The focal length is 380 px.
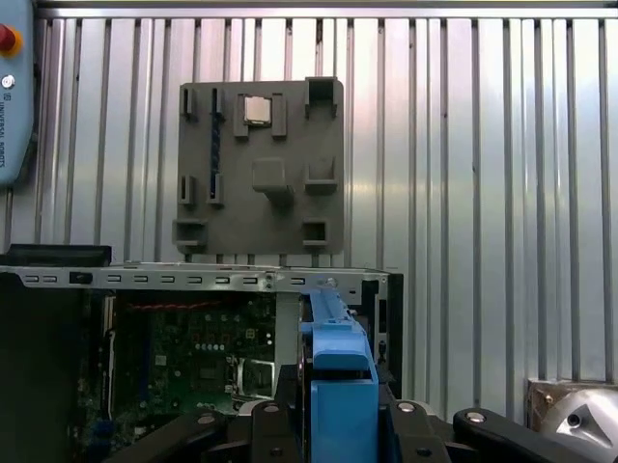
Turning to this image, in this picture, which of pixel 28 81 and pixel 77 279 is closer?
pixel 77 279

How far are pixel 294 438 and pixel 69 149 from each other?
1.743 ft

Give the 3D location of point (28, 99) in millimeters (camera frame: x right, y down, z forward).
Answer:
(-342, -167, 465)

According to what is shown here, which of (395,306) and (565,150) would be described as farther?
(565,150)

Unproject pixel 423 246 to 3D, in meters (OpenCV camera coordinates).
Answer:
(0.145, 0.013, 0.475)

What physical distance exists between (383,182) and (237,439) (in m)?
0.413

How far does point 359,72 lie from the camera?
0.491m

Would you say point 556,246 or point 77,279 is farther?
point 556,246

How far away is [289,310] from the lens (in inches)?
12.48

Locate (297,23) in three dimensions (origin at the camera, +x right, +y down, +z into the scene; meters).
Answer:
(-0.011, -0.277, 0.496)

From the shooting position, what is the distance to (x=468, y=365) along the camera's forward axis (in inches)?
18.33

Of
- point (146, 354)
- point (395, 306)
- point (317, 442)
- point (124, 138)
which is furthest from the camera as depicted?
point (124, 138)

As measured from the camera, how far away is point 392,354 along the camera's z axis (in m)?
0.301

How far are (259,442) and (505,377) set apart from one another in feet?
1.532

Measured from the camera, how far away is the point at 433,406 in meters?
0.464

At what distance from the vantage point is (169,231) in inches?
19.08

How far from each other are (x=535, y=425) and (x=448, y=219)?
0.266m

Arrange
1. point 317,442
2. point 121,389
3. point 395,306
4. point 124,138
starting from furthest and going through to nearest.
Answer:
point 124,138
point 121,389
point 395,306
point 317,442

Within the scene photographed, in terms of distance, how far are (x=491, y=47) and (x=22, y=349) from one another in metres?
0.629

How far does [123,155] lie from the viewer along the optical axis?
1.614ft

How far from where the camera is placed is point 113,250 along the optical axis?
48.6cm

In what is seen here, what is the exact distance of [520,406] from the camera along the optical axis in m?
0.461

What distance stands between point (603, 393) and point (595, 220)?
0.205m
